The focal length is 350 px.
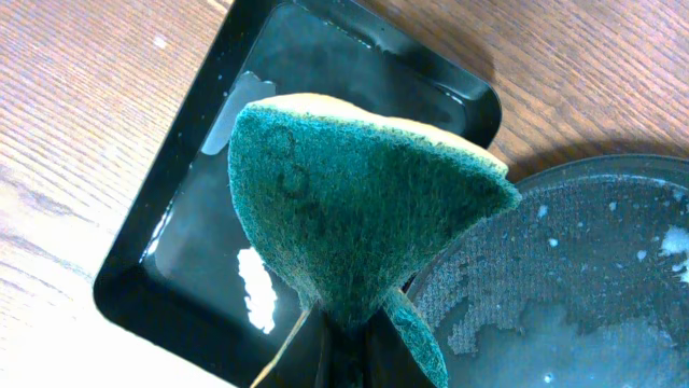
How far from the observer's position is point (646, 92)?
0.869ft

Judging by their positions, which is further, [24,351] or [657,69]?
[24,351]

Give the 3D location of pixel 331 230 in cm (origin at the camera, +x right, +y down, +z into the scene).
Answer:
(-0.4, 0.8, 7.8)

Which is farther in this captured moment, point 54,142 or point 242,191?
point 54,142

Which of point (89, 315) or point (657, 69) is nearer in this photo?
point (657, 69)

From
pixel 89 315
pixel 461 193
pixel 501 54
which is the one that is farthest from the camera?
pixel 89 315

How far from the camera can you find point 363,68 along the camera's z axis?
261 millimetres

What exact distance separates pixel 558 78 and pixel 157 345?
35.6 centimetres

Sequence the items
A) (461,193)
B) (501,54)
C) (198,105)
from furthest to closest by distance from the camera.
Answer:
1. (501,54)
2. (198,105)
3. (461,193)

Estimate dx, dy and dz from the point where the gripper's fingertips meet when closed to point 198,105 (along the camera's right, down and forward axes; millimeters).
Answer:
(-100, -95, 142)

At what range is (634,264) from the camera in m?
0.28

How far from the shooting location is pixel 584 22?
0.847ft

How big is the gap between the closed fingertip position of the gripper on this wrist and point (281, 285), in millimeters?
199

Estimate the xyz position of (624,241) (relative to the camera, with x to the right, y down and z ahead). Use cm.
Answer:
(22.0, 3.8, 27.5)

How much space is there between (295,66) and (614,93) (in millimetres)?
244

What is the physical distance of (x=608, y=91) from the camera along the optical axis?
0.27 meters

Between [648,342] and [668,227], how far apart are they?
97mm

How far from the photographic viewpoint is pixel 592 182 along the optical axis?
26.7 cm

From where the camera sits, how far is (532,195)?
0.27 metres

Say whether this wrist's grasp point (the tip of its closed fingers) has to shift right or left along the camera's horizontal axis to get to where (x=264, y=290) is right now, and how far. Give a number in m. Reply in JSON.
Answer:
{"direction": "left", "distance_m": 0.066}

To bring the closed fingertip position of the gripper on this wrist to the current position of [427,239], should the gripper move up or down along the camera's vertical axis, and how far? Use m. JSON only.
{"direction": "up", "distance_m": 0.024}

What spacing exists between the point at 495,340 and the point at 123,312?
0.29 metres

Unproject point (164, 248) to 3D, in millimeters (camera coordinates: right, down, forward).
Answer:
(-146, 43, 278)

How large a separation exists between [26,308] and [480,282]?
372 mm

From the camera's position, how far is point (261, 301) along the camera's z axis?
28.4 centimetres

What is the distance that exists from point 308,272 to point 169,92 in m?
0.24

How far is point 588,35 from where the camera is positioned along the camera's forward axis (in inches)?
10.21
